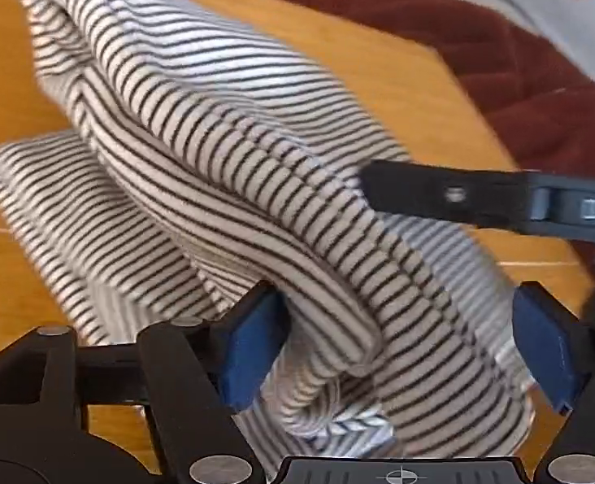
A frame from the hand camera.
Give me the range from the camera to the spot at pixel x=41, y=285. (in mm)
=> 214 millimetres
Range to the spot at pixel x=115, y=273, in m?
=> 0.184 metres
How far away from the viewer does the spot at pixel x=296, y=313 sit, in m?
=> 0.144 metres
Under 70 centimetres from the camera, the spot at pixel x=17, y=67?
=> yes
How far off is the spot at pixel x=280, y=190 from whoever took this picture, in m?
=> 0.148 metres
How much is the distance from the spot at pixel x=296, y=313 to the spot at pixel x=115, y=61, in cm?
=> 8.5 centimetres
